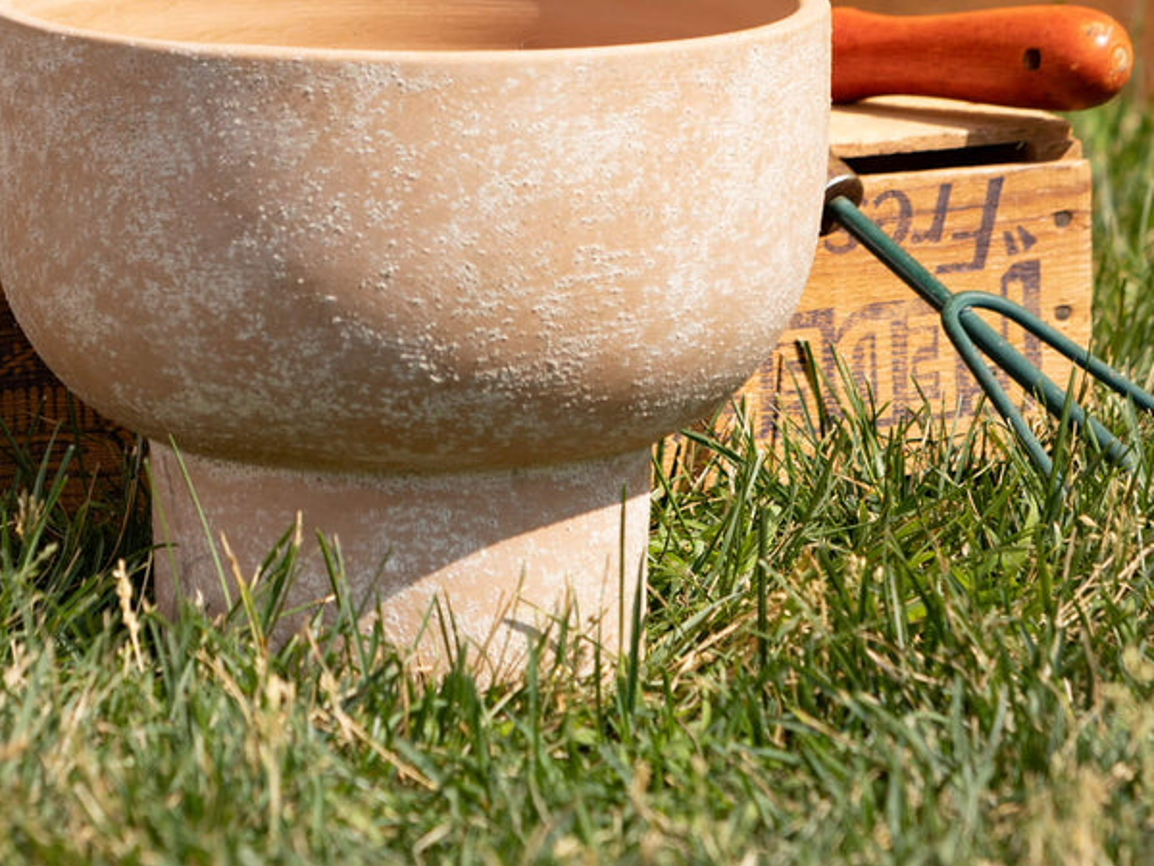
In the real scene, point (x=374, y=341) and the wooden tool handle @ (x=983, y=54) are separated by 34.6cm, point to point.
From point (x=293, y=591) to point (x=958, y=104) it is 35.7cm.
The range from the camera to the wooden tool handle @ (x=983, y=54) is 129.4cm.
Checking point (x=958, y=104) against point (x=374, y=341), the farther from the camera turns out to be point (x=958, y=104).
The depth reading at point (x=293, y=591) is 108.8cm.
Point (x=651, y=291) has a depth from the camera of 103.4cm.
